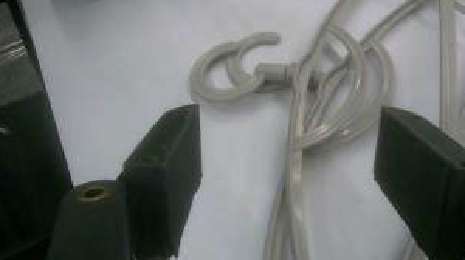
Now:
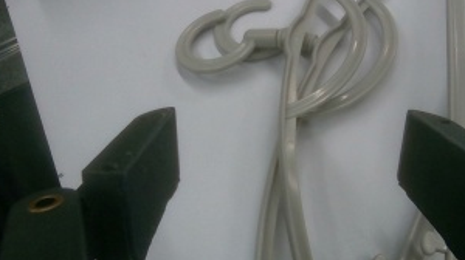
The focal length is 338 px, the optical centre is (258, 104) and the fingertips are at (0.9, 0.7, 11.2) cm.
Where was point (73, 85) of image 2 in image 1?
[91, 104]
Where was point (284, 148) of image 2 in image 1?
[290, 178]
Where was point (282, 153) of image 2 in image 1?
[289, 182]
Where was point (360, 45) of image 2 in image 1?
[362, 83]
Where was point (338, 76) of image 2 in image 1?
[342, 112]
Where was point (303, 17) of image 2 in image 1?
[310, 55]
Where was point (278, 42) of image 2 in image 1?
[286, 77]
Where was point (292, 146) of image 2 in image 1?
[298, 176]
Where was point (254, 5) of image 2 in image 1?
[264, 39]
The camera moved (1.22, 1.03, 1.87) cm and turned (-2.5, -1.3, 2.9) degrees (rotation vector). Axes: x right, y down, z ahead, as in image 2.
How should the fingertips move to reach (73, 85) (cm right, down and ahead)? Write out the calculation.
In image 1: (91, 104)
Lens distortion: small
Corrected for the turn = (91, 104) rotated by (2.5, 1.3, -2.9) degrees = (100, 98)
Disparity in x = 100 - 73 = 27 px
Pixels from centre = 100 - 258 = -158 px
Depth = (focal length * move right - pixels from centre * move ahead) / disparity = (338 * 1.22 - (-158) * 1.87) / 27 = (412.36 - (-295.46)) / 27 = 707.82 / 27 = 26.2 cm
Right of the camera = (x - centre x) * depth / focal length = (73 - 258) * 26.2 / 338 = -14.3 cm
Down from the camera = (y - centre y) * depth / focal length = (85 - 104) * 26.2 / 338 = -1.5 cm
Offset = (right, down, depth) - fingertips = (-14.3, -1.5, 26.2) - (0.9, 0.7, 11.2) = (-15.2, -2.2, 15.0) cm
Between the fingers? no
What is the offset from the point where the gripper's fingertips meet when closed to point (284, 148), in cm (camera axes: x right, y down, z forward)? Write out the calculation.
In image 1: (290, 178)
Lens distortion: small
Corrected for the turn = (290, 178) rotated by (2.5, 1.3, -2.9) degrees = (301, 161)
Disparity in x = 301 - 284 = 17 px
Pixels from centre = 301 - 258 = 43 px
Depth = (focal length * move right - pixels from centre * move ahead) / disparity = (338 * 1.22 - 43 * 1.87) / 17 = (412.36 - 80.41) / 17 = 331.95 / 17 = 19.5 cm
Right of the camera = (x - centre x) * depth / focal length = (284 - 258) * 19.5 / 338 = 1.5 cm
Down from the camera = (y - centre y) * depth / focal length = (148 - 104) * 19.5 / 338 = 2.5 cm
Offset = (right, down, depth) - fingertips = (1.5, 2.5, 19.5) - (0.9, 0.7, 11.2) = (0.6, 1.8, 8.3) cm
Between the fingers? no
